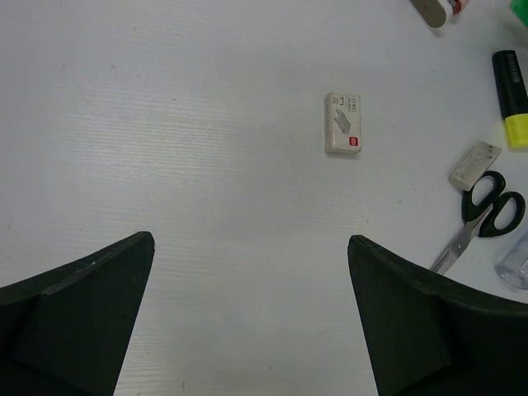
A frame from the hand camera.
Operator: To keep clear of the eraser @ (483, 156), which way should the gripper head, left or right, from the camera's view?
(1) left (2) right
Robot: (1) left
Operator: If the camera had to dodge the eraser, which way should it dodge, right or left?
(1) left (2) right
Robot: (1) left
